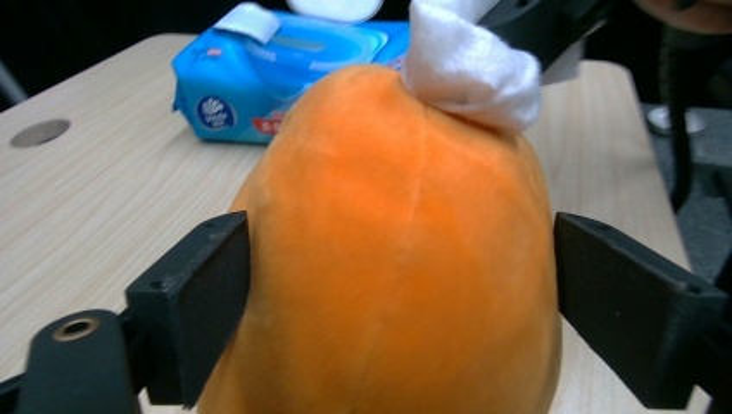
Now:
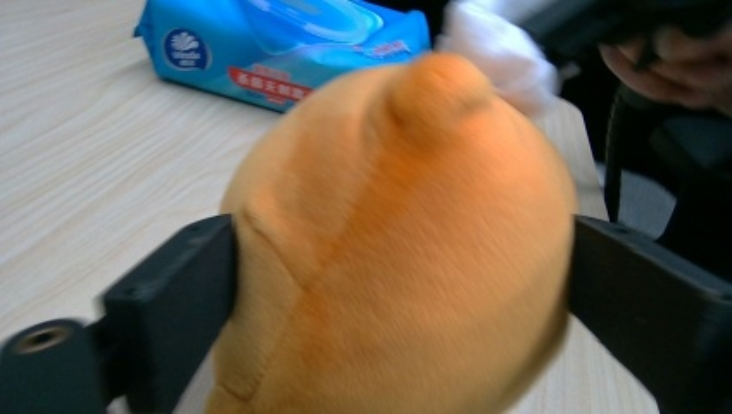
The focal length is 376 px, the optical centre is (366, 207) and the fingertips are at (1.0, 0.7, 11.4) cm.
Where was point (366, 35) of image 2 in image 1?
[371, 56]
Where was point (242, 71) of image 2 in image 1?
[264, 120]
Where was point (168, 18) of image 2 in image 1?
[195, 89]
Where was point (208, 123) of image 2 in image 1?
[245, 171]
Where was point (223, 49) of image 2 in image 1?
[244, 105]
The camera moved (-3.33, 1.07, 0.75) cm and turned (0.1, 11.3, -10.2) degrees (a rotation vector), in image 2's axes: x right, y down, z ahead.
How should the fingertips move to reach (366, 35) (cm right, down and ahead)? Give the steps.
In image 1: (371, 56)
Lens distortion: small
With the camera's turn undone = (371, 56) rotated by (-0.1, -11.3, 10.2) degrees = (324, 52)
Disparity in x = 324 - 366 = -42 px
Pixels from centre = 324 - 366 = -42 px
Depth = (focal length · move right - pixels from centre · move ahead) / disparity = (376 · (-3.33) - (-42) · 0.75) / (-42) = (-1252.08 - (-31.5)) / (-42) = -1220.58 / (-42) = 29.1 cm
Right of the camera = (x - centre x) · depth / focal length = (366 - 366) · 29.1 / 376 = 0.0 cm
Down from the camera = (y - centre y) · depth / focal length = (35 - 207) · 29.1 / 376 = -13.3 cm
From the fingertips = (right, down, depth) - fingertips = (0.0, -13.3, 29.1) - (1.0, 0.7, 11.4) = (-1.0, -14.0, 17.7) cm
Is that point where the fingertips would close? no
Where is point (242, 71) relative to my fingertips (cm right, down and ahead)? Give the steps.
In image 1: (264, 120)
Lens distortion: small
With the camera's turn undone = (264, 120) rotated by (-0.1, -11.3, 10.2) degrees = (198, 90)
Disparity in x = 198 - 242 = -44 px
Pixels from centre = 198 - 366 = -168 px
Depth = (focal length · move right - pixels from centre · move ahead) / disparity = (376 · (-3.33) - (-168) · 0.75) / (-44) = (-1252.08 - (-126)) / (-44) = -1126.08 / (-44) = 25.6 cm
Right of the camera = (x - centre x) · depth / focal length = (242 - 366) · 25.6 / 376 = -8.4 cm
Down from the camera = (y - centre y) · depth / focal length = (71 - 207) · 25.6 / 376 = -9.3 cm
From the fingertips = (right, down, depth) - fingertips = (-8.4, -9.3, 25.6) - (1.0, 0.7, 11.4) = (-9.4, -10.0, 14.2) cm
Is that point where the fingertips would close? no
